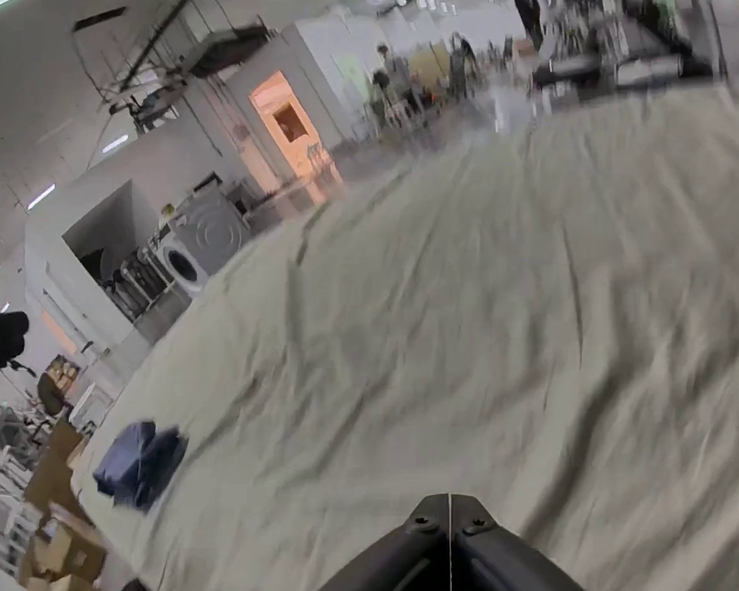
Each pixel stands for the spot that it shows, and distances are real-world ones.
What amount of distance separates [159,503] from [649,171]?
83.0 cm

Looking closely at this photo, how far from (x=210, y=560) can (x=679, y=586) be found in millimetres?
393

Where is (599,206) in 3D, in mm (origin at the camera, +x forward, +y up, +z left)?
(371, 119, -272)

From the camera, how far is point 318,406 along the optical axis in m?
0.367

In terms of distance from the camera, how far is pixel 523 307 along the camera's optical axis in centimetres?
31.4

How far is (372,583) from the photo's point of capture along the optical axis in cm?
5.9

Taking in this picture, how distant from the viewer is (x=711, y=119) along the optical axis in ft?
1.308

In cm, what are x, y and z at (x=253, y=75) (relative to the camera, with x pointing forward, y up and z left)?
(669.7, 468.4, 266.2)

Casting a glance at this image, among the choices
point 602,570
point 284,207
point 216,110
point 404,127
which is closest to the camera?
point 602,570

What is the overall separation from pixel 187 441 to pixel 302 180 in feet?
22.626

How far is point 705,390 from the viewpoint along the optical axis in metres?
0.155

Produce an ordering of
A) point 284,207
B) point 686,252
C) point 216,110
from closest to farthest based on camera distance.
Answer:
point 686,252 → point 284,207 → point 216,110

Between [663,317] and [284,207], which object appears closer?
[663,317]

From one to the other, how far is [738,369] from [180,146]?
8.750 meters

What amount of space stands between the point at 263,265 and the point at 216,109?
300.39 inches

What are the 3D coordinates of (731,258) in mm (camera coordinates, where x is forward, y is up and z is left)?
(207, 48, -315)

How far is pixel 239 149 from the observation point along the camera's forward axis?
713.0 cm

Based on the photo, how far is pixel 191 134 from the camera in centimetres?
706.6

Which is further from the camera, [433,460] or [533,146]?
[533,146]

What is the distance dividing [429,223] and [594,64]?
12.174ft

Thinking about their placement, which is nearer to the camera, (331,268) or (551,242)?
(551,242)

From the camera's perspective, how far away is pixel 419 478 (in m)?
0.238

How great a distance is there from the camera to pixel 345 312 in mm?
493
